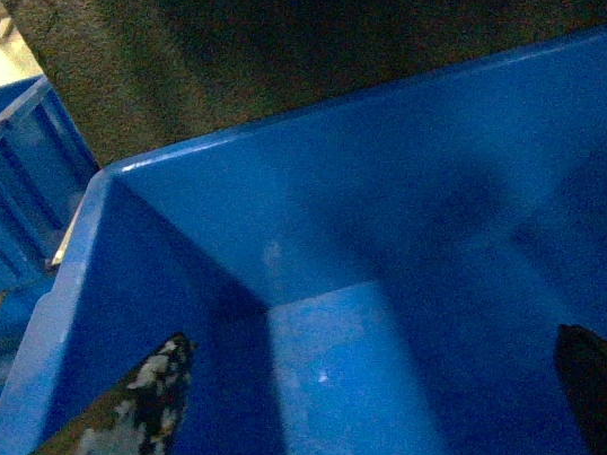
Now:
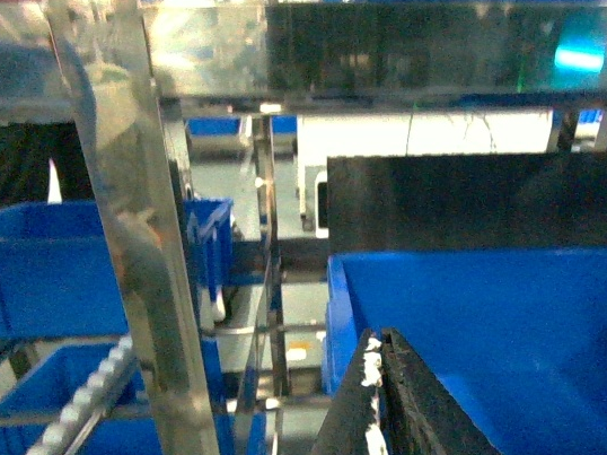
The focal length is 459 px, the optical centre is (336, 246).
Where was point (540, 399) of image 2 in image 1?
[486, 296]
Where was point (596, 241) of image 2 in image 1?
[552, 26]
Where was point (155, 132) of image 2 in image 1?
out of view
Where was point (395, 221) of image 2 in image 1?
[188, 81]
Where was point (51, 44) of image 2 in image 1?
out of view
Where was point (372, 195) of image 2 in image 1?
[123, 42]
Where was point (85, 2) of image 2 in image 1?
out of view
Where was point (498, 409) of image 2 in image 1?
[425, 329]
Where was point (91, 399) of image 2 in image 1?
out of view
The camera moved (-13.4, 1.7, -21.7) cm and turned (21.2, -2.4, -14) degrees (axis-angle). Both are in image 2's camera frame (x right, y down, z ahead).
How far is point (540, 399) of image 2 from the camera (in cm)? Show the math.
Match in image 1: (486, 296)
Lens distortion: small
Without the rotation = (486, 296) rotated by (-21.2, 2.4, 14) degrees = (488, 530)
Disparity in y = 530 − 399 = 131 px
Pixels from centre = 530 − 246 = 284 px
Depth = (focal length × move down − pixels from centre × move ahead) ÷ disparity = (459 × 1.7 − 284 × (-21.7)) ÷ 131 = (780.3 − (-6162.8)) ÷ 131 = 6943.1 ÷ 131 = 53.0 cm
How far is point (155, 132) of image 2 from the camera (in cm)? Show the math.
Match in image 1: out of view, so can't triangulate
Depth by eye ≈ 20.0 cm
